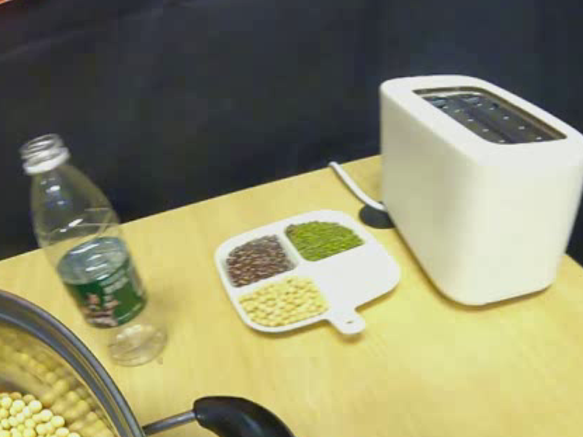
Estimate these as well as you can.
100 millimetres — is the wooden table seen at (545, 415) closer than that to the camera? no
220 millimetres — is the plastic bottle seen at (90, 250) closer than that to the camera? no
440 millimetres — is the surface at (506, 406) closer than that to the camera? yes
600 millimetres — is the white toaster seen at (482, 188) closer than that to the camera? yes
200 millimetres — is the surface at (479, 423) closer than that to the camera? no
